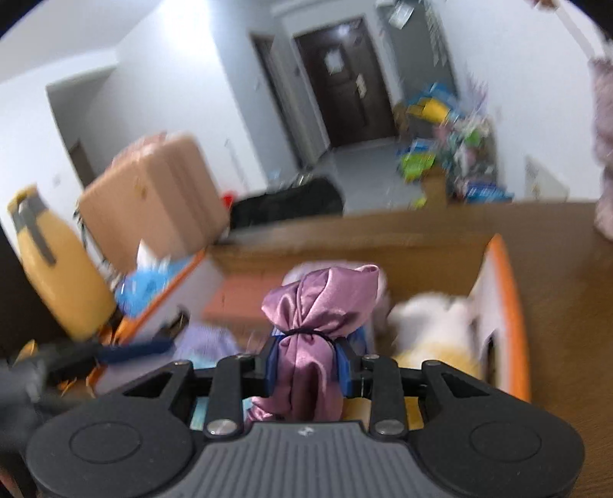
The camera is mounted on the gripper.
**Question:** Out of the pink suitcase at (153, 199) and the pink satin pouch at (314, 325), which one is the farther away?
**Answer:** The more distant is the pink suitcase.

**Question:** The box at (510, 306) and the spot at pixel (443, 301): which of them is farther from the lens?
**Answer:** The spot at pixel (443, 301) is deeper.

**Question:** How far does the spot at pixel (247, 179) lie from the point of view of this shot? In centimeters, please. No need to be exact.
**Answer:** Estimated at 270 centimeters.

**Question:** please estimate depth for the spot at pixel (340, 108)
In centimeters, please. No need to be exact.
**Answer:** Its depth is about 389 centimeters.

